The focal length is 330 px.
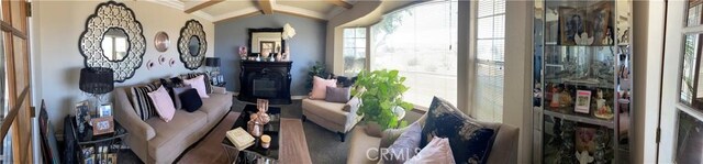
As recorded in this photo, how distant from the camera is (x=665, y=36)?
1148mm

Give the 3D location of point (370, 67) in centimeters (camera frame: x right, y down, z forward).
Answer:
(25, -19, 431)

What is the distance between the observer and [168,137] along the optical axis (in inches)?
113

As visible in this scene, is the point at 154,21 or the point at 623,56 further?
the point at 154,21

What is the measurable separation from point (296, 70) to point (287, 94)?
0.45 m

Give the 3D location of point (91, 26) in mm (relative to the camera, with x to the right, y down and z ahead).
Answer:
(-2504, -529, 3180)

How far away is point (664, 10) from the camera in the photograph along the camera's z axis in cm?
116

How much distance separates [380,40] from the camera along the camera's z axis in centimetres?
416

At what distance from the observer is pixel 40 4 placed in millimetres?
2648

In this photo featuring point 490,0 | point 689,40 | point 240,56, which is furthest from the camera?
point 240,56

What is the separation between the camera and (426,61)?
11.3 feet

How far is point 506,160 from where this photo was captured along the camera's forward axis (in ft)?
5.05

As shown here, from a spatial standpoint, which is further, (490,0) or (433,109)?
(490,0)

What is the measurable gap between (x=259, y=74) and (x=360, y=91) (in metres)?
3.72

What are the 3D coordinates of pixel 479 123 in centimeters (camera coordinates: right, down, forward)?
(64, 21, 166)

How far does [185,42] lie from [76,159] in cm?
301

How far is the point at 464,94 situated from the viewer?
2906 mm

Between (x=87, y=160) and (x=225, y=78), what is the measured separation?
3693 mm

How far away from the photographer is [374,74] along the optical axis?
2553mm

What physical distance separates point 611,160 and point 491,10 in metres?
1.30

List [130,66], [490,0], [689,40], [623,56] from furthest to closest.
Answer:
[130,66]
[490,0]
[623,56]
[689,40]

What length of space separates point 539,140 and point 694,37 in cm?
104

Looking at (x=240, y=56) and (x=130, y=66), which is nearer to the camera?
(x=130, y=66)
